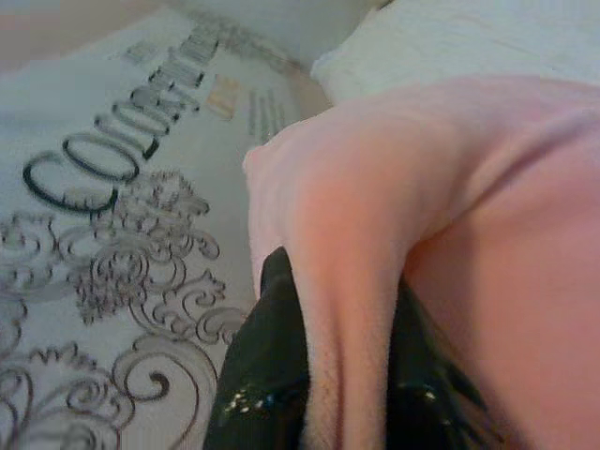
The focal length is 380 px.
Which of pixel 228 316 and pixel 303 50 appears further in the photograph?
pixel 303 50

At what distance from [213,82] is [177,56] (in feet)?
0.202

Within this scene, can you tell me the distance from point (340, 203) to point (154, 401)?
0.488 ft

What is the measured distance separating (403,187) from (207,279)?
0.587 feet

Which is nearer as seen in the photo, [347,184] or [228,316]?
[347,184]

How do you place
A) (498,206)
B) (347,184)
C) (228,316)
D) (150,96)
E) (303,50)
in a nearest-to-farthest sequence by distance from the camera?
(347,184)
(498,206)
(228,316)
(150,96)
(303,50)

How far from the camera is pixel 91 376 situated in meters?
0.167

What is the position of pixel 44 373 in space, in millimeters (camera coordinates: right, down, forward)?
(-108, 61, 160)

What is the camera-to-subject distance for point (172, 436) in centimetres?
16.5

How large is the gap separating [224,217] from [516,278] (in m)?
0.225

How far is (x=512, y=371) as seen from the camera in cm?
8.5

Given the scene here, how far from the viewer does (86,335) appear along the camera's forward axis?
0.180 meters

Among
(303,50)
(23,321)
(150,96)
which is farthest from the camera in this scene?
(303,50)

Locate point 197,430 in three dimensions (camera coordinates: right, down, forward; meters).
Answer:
(-0.048, 0.091, 0.172)

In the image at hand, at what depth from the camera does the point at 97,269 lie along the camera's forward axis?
0.681 feet

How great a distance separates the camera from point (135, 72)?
0.403 meters

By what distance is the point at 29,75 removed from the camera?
12.34 inches

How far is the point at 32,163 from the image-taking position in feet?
0.794

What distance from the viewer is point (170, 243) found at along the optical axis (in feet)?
0.810

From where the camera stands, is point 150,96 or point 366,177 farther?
point 150,96

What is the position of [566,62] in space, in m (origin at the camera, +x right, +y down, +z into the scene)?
(0.269, -0.170, 0.391)

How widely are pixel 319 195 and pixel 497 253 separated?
63 mm

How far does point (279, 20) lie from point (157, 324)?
2.772ft
